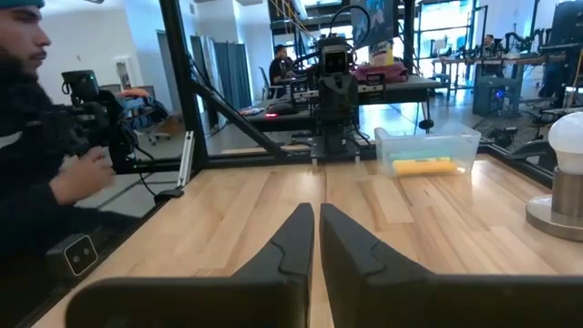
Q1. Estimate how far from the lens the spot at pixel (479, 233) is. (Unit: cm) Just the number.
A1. 41.2

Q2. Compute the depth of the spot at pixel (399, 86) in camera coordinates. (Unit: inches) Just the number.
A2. 39.5

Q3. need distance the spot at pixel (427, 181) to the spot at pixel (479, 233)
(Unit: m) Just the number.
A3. 0.189

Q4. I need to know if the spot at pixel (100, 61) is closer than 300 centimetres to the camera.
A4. No

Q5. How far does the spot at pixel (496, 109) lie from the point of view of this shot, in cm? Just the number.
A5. 373.9

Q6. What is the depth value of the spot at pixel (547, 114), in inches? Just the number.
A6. 132.0

